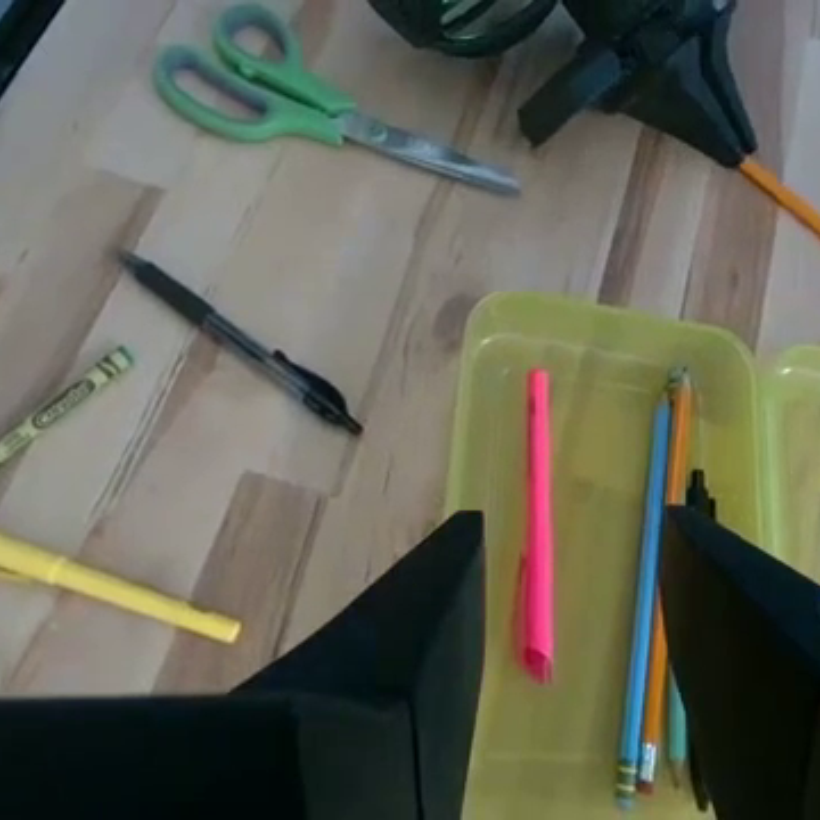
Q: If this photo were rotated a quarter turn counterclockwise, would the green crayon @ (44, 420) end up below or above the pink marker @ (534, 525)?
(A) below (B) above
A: A
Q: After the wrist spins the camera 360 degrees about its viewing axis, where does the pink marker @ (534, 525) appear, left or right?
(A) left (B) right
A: B
